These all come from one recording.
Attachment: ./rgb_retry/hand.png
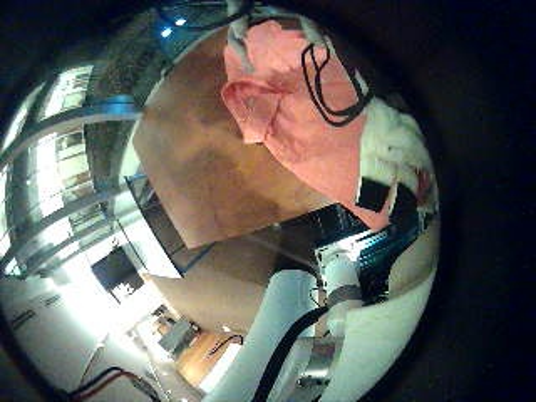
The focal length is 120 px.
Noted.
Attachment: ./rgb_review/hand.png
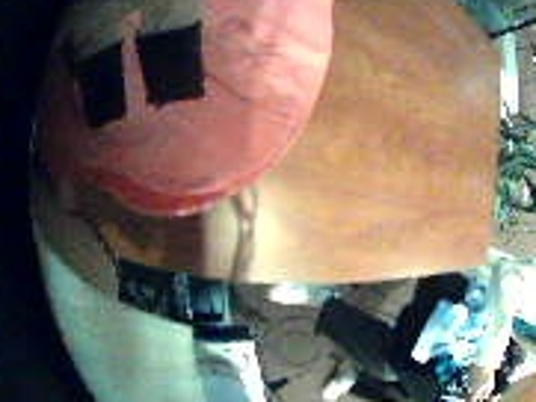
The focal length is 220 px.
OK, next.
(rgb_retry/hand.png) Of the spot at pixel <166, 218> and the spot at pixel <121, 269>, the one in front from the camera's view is the spot at pixel <166, 218>.
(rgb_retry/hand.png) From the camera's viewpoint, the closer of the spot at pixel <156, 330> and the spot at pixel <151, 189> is the spot at pixel <151, 189>.
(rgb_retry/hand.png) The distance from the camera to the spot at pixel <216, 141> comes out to 0.9ft.
